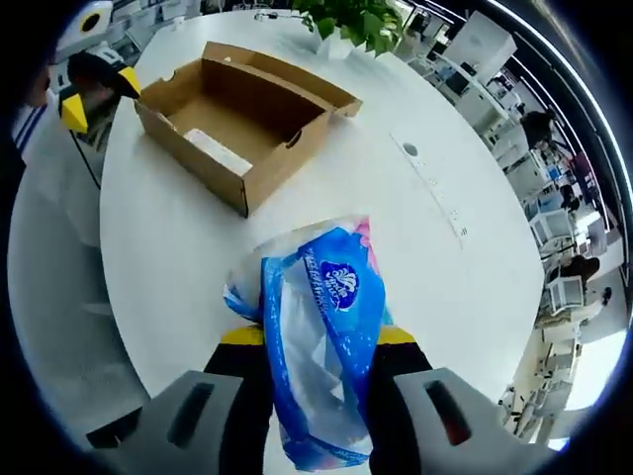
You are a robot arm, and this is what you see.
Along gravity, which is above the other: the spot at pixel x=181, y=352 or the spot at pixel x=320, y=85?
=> the spot at pixel x=320, y=85
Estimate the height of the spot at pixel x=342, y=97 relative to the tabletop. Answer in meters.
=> about 0.037m
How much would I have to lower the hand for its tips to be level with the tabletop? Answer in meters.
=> about 0.111m
